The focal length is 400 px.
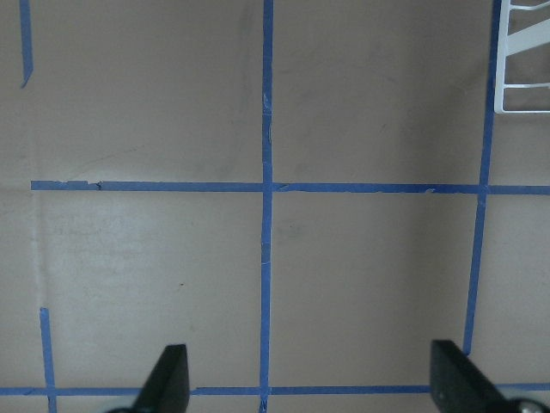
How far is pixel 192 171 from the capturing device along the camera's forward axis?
425 millimetres

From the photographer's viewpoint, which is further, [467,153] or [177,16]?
[467,153]

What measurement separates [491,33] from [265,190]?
0.287 meters

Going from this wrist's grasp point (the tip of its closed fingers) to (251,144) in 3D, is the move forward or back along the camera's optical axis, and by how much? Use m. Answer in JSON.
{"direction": "forward", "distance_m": 0.263}

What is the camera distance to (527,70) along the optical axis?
1.377ft

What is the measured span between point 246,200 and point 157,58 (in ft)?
0.559

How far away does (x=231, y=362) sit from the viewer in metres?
0.460

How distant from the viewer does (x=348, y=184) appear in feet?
1.421

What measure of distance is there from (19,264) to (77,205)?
0.094m

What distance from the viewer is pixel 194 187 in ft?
1.402

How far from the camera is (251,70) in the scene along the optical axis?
1.348 feet

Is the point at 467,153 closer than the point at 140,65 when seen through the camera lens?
No

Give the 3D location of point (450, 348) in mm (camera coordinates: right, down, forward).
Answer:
(59, 48, 135)

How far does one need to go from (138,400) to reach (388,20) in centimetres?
41.4

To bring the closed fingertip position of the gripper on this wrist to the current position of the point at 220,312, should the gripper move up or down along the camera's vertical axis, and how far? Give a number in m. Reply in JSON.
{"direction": "down", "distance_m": 0.062}

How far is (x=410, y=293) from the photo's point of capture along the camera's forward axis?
455 millimetres

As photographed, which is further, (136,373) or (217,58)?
(136,373)

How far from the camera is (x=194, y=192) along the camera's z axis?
0.429 m

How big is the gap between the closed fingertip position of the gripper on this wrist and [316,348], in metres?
0.321

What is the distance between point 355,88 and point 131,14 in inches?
9.39

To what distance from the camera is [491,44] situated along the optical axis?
416mm

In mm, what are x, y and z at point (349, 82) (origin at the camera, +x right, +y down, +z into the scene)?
(76, -129, 416)

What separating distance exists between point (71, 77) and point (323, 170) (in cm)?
27.6

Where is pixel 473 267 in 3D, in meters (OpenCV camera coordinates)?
(0.223, 0.069, 0.453)

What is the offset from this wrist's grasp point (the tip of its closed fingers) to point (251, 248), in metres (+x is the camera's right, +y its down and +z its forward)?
(-0.040, -0.012, 0.280)
